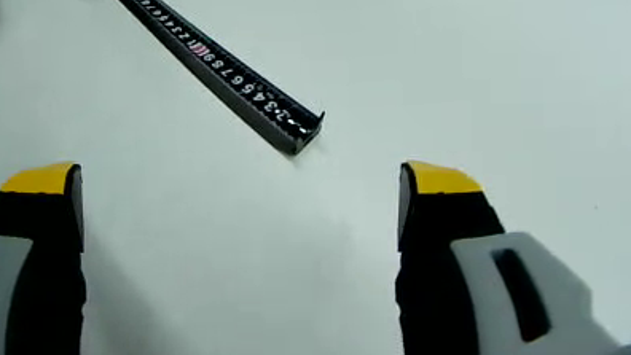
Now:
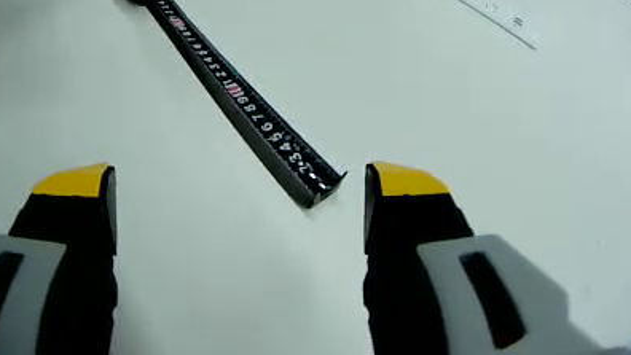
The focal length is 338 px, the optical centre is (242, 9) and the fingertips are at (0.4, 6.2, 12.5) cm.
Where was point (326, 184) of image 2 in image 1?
[306, 128]
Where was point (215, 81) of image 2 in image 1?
[180, 44]
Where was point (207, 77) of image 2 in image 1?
[172, 41]
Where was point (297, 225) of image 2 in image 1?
[282, 173]
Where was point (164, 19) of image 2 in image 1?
out of view
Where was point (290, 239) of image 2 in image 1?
[279, 189]
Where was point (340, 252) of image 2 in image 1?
[328, 195]
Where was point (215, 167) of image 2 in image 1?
[193, 129]
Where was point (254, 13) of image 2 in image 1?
out of view
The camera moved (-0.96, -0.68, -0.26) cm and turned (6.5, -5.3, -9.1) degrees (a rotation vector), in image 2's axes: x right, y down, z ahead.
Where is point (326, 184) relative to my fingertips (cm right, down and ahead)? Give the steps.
Same point in image 1: (306, 128)
Lens distortion: too large to triangulate
Estimated depth ≈ 17.4 cm
Right of the camera ≈ 4.9 cm
Down from the camera ≈ 10.3 cm
Offset = (right, down, depth) - fingertips = (4.9, 10.3, 17.4) - (0.4, 6.2, 12.5) = (4.5, 4.1, 4.9) cm
Between the fingers? no
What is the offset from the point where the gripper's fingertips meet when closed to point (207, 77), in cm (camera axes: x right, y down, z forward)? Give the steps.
Same point in image 1: (172, 41)
Lens distortion: too large to triangulate
Estimated depth ≈ 25.2 cm
Right of the camera = (x - centre x) · depth / focal length = (207 - 242) · 25.2 / 338 = -2.6 cm
Down from the camera = (y - centre y) · depth / focal length = (77 - 9) · 25.2 / 338 = 5.1 cm
Offset = (right, down, depth) - fingertips = (-2.6, 5.1, 25.2) - (0.4, 6.2, 12.5) = (-3.0, -1.1, 12.7) cm
Between the fingers? no
